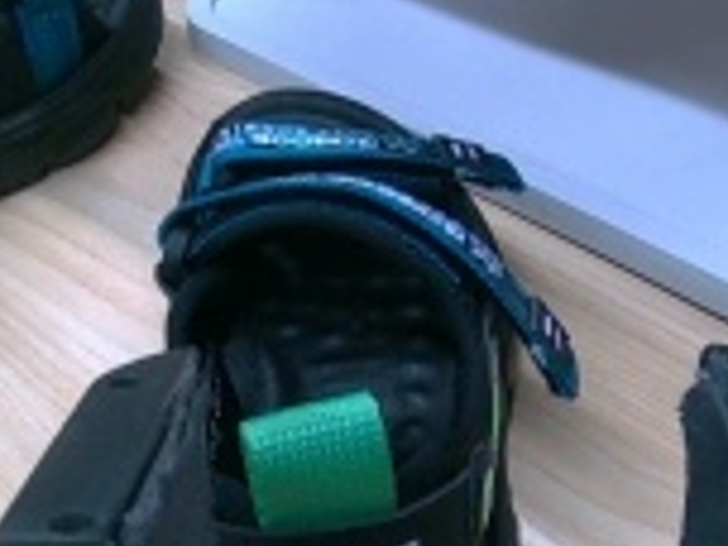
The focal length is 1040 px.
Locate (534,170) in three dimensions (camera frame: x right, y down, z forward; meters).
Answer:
(0.050, -0.030, 0.308)

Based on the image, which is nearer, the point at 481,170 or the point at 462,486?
the point at 462,486

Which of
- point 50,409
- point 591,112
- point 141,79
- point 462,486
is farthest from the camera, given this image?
point 141,79

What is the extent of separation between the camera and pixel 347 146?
241 mm

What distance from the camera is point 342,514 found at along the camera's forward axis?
0.491ft

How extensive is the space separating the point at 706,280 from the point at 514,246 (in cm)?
5.5

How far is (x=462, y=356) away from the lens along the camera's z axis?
19.6 centimetres

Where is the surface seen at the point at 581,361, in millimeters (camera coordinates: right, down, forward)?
(57, 23, 271)

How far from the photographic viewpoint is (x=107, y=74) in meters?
0.333

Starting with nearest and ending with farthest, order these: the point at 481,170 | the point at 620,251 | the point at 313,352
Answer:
the point at 313,352 < the point at 481,170 < the point at 620,251

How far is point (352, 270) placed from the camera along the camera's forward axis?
21.5 cm

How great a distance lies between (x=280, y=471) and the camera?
143mm

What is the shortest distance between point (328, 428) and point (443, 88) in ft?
0.700

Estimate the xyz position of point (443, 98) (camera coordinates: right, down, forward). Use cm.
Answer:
(2.5, -5.5, 33.5)

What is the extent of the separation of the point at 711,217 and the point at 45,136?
19.8 centimetres

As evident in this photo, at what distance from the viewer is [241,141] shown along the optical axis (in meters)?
0.240

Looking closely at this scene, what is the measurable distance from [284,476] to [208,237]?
64 mm

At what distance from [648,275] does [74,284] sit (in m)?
0.162

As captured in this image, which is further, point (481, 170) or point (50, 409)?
point (50, 409)

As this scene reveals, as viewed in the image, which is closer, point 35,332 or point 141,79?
point 35,332

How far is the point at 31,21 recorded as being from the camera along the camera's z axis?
1.014ft

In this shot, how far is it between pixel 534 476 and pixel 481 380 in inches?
2.86

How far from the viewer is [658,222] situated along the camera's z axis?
0.946 ft
